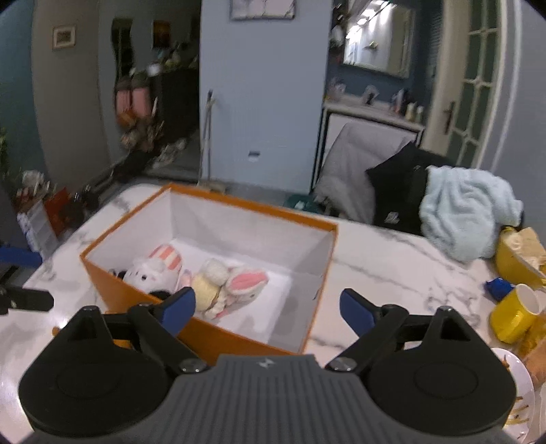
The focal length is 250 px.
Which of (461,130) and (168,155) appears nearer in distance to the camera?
(461,130)

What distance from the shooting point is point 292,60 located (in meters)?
1.45

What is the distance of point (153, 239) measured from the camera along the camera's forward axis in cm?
42.1

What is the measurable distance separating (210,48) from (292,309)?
187.1 centimetres

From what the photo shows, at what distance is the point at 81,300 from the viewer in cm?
33.7

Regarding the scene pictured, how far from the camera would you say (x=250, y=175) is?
2048 mm

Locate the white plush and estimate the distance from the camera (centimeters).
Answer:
(151, 274), 31.9 centimeters

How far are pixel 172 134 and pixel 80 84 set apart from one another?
4.567 feet

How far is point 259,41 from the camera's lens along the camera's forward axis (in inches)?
55.03

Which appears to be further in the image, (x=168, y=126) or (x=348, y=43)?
(x=168, y=126)

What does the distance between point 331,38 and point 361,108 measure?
616mm

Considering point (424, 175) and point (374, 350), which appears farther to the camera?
point (424, 175)

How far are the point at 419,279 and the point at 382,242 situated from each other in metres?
0.12

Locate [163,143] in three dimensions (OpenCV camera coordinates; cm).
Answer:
(-126.0, -103.8, 272.7)

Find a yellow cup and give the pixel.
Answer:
(515, 317)

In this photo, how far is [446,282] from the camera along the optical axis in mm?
427

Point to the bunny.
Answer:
(232, 283)

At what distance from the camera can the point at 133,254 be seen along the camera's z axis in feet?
1.23

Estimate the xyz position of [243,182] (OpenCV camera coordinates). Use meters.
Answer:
(-0.219, -0.407, 2.101)

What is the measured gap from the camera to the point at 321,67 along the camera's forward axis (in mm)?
1443
